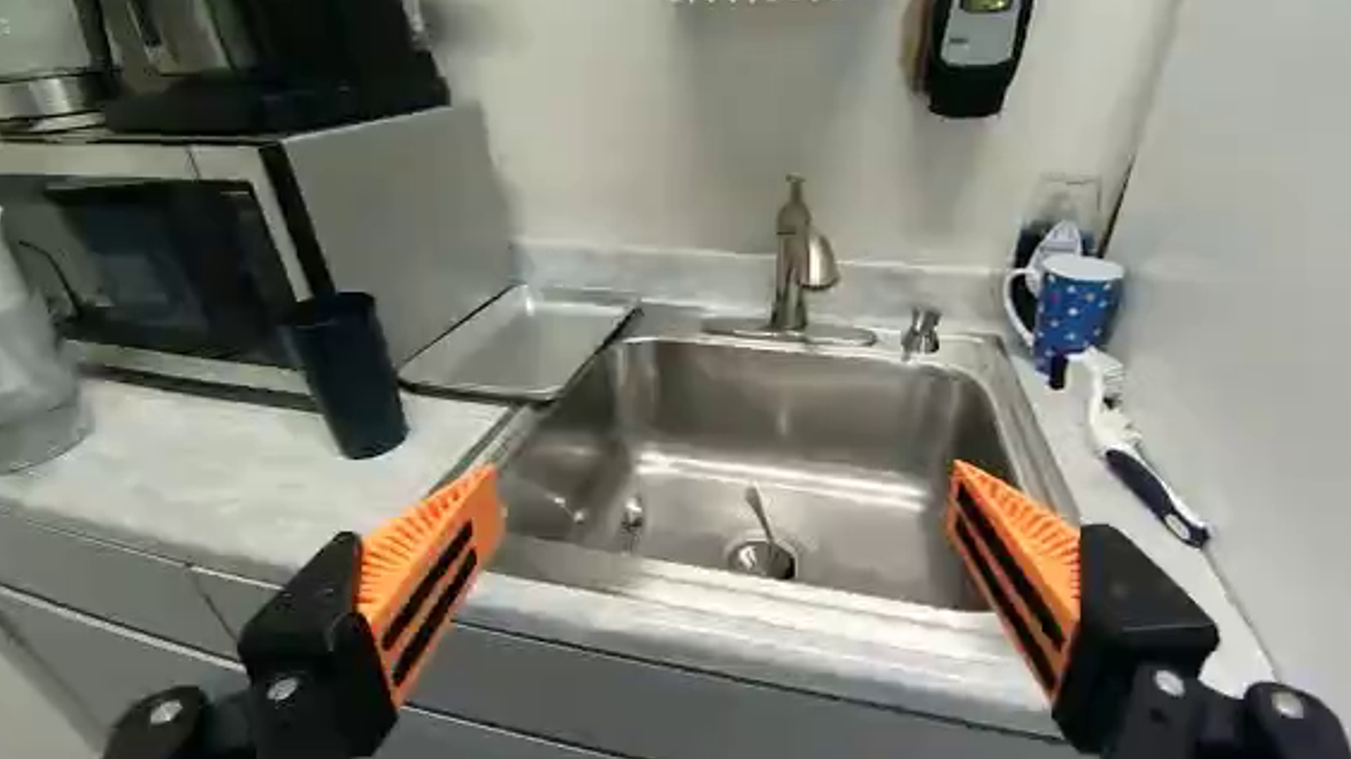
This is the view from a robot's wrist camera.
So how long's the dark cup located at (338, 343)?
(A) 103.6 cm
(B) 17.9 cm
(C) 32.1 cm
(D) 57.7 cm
B
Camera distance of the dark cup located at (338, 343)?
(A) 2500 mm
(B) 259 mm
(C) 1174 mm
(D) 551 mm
D
